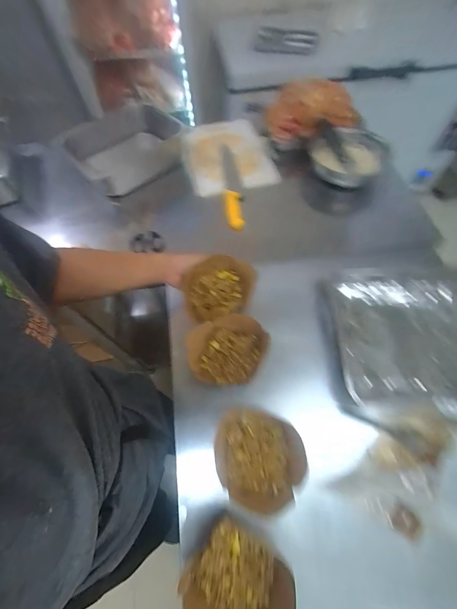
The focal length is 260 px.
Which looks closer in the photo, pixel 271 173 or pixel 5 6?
pixel 271 173

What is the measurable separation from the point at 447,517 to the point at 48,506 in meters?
0.536

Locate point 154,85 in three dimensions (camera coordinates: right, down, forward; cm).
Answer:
(-26.9, -79.7, 94.8)

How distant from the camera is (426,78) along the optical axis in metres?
0.818

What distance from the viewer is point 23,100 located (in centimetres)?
97.2

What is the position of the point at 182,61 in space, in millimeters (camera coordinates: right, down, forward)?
(-146, -770, 823)

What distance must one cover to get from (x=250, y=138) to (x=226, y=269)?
1.355 feet

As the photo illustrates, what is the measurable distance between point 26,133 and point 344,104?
3.933 ft

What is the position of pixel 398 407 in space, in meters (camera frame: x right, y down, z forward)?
(0.280, 0.170, 0.429)

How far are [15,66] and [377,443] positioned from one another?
1.521 meters

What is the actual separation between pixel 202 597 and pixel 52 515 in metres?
0.271

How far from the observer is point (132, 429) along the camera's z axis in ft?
1.170

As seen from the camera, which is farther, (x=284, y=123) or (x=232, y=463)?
(x=284, y=123)

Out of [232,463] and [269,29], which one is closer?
[232,463]

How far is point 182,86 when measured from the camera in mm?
903

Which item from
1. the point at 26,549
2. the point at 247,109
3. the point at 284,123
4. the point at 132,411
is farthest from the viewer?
the point at 247,109

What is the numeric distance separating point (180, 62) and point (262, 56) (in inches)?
10.50

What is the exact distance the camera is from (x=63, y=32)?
83.5 centimetres

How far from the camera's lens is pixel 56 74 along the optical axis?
0.900 meters

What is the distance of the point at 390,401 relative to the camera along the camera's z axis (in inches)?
17.15

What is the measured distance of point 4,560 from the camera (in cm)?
17.1

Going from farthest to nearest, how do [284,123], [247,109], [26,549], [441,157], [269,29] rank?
[441,157], [247,109], [269,29], [284,123], [26,549]

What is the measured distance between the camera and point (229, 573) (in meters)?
0.352
